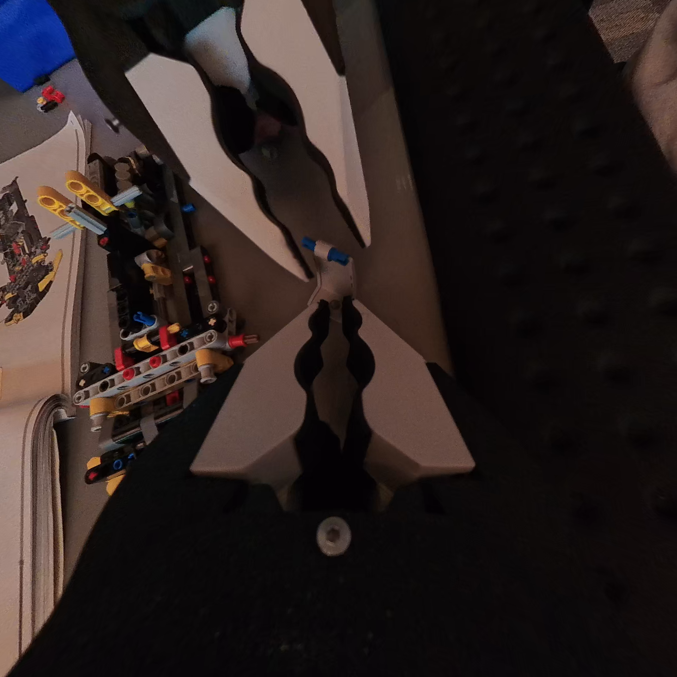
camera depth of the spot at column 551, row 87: 13.8 cm
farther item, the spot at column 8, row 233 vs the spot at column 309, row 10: The spot at column 8, row 233
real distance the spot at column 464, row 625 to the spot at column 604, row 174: 16.8 cm
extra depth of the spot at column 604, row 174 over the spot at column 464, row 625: 8.1 cm
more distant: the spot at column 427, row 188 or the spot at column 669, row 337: The spot at column 427, row 188
